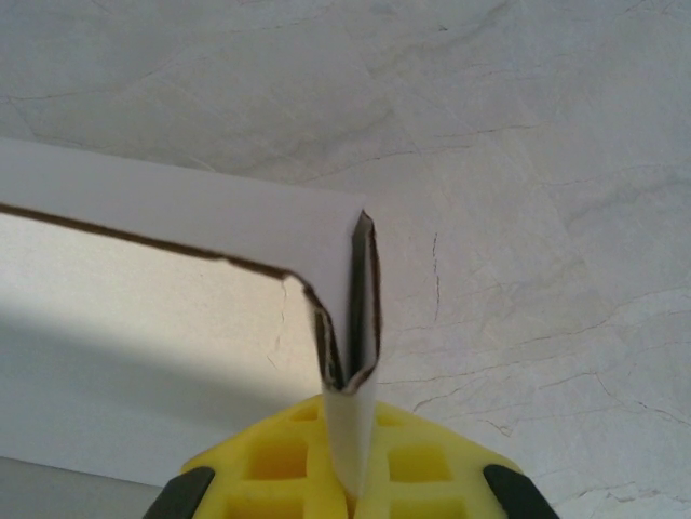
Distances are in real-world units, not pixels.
Operator: Let me check the distance from point (497, 238) to point (72, 123). No need to be exact. Tell me briefly.
Robot: It comes to 212 millimetres.
Operator: is point (72, 123) nearer to camera compared to point (512, 285)
Robot: Yep
Operator: What's the depth to point (410, 327)? No need to be exact. Tell me briefly.
Robot: Looks like 216 millimetres.
Operator: Could you estimate how far point (584, 26) is from the camera? No need to be exact. Tell me briefly.
Robot: It's about 248 millimetres away.
Operator: Let me know the depth of point (497, 238). No need to be exact. Tell me briefly.
Robot: I'd estimate 230 millimetres.
Operator: Point (598, 313) — depth? No need to be exact. Tell me briefly.
Robot: Approximately 244 millimetres.
